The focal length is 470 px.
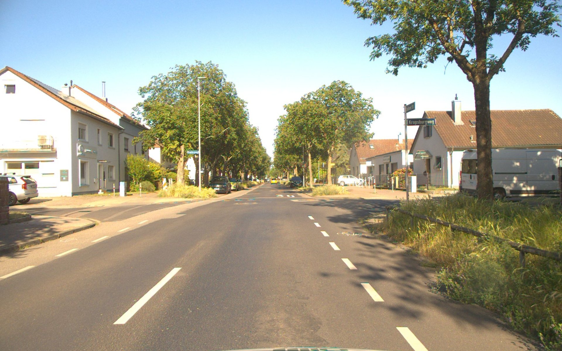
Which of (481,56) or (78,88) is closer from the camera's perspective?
(481,56)

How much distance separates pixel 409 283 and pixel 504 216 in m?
4.16

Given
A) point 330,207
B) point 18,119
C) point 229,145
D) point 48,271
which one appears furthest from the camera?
point 229,145

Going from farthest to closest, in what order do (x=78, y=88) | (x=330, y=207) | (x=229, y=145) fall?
1. (x=229, y=145)
2. (x=78, y=88)
3. (x=330, y=207)

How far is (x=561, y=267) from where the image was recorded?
4.78 meters

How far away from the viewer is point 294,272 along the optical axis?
24.5ft

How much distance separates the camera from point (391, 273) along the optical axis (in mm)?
7318

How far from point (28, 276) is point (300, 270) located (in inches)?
173

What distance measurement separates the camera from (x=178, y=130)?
122 feet

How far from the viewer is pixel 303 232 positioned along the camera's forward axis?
12.2 m

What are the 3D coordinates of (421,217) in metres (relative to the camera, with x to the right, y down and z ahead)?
(3.08, 0.96, 10.68)

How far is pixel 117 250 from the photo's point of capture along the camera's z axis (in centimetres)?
1006

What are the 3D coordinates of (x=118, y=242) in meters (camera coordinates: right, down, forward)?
(-3.95, 1.57, 11.22)

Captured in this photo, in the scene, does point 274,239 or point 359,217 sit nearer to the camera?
point 274,239

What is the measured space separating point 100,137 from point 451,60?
35.6 m

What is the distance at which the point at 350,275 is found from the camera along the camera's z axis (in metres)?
7.19

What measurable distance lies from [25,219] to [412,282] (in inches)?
556

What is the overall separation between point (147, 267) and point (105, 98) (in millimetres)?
54283

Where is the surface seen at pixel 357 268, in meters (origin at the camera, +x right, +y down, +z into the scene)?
(1.18, 1.49, 7.71)

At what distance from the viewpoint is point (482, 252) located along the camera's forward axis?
6168 mm

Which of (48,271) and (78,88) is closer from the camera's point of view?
(48,271)

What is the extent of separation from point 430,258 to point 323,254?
6.42ft

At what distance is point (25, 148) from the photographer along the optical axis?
34066 millimetres
